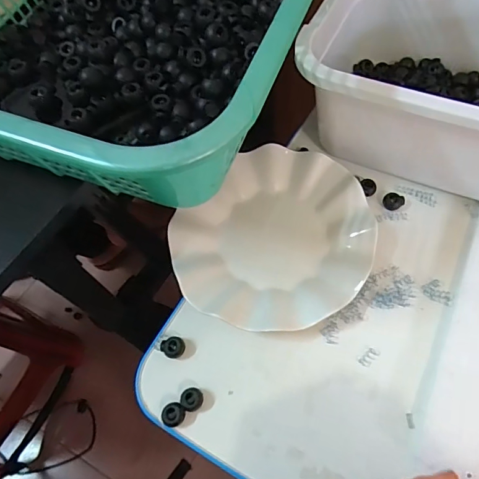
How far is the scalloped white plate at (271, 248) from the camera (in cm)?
38.2
